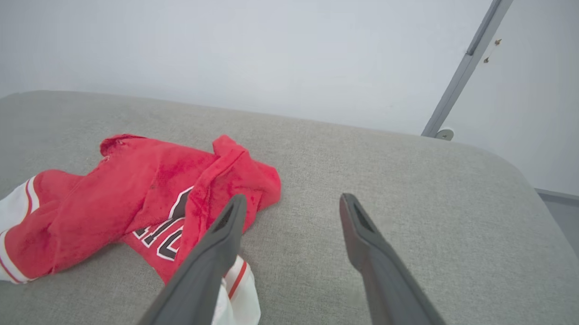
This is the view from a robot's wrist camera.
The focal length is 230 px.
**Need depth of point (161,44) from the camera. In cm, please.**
Roughly 54.2 cm.

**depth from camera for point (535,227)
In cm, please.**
Roughly 28.7 cm.

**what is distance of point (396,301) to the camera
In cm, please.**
Roughly 5.9 cm.

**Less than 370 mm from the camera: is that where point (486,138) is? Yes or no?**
No.

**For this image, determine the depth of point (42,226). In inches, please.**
Roughly 7.6 in.

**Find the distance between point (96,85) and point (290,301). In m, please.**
Roughly 0.784 m.

